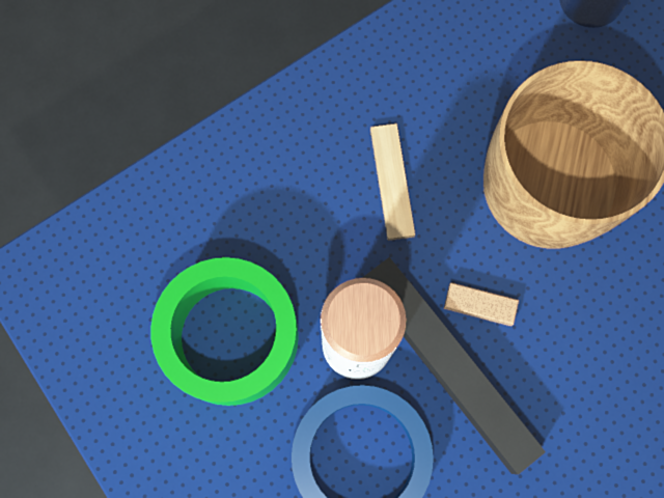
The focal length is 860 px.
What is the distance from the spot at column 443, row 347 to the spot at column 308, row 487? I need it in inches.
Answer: 5.5
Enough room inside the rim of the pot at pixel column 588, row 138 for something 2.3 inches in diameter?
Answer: Yes
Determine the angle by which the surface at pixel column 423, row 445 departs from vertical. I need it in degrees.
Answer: 90
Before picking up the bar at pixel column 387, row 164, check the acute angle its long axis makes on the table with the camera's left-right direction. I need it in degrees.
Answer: 82
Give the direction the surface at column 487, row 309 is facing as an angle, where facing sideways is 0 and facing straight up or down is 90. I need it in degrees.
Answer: 89
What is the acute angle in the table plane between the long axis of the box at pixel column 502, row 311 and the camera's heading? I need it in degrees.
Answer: 76
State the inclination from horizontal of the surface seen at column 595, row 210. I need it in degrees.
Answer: 0
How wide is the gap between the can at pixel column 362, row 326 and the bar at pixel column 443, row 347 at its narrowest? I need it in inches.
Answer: 0.2
